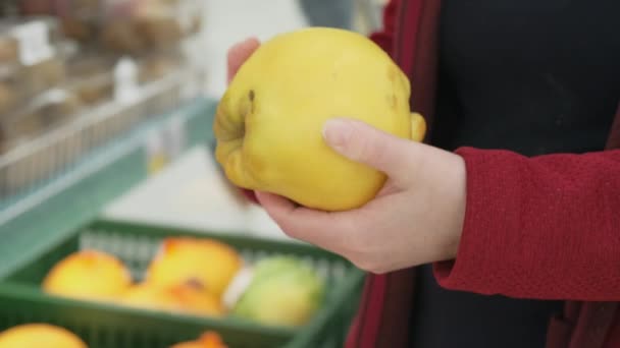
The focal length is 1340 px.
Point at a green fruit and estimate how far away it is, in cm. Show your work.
Position in the image: (281, 293)
Edges: (234, 307), (323, 282)
Apparent span = sqrt((323 - 234)**2 + (307 - 282)**2) = 92 px
True span ~ 8.0 cm
Depth = focal length * true span / apparent span = 1340 * 8.0 / 92 = 116.5 cm
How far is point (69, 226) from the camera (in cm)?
129.9
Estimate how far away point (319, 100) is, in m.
0.69
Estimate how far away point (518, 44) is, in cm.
79.7
